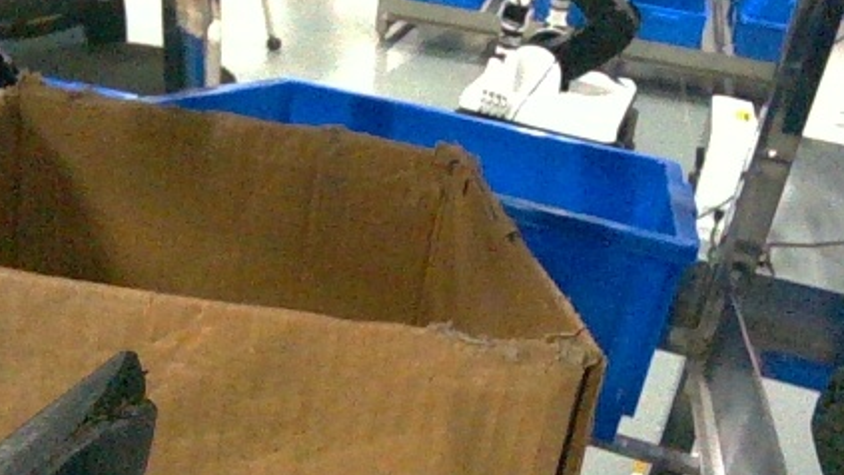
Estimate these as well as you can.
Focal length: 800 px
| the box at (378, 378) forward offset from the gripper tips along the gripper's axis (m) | 0.116 |
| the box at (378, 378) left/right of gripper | left |
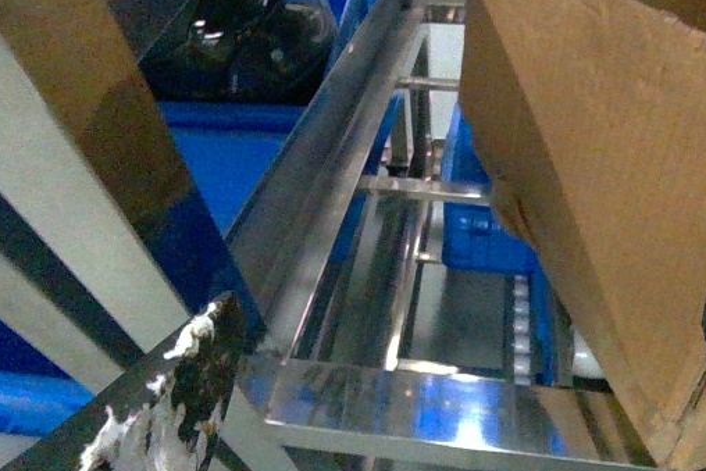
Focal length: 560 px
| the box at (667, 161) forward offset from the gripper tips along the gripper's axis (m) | 0.106 |
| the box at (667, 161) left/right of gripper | right |
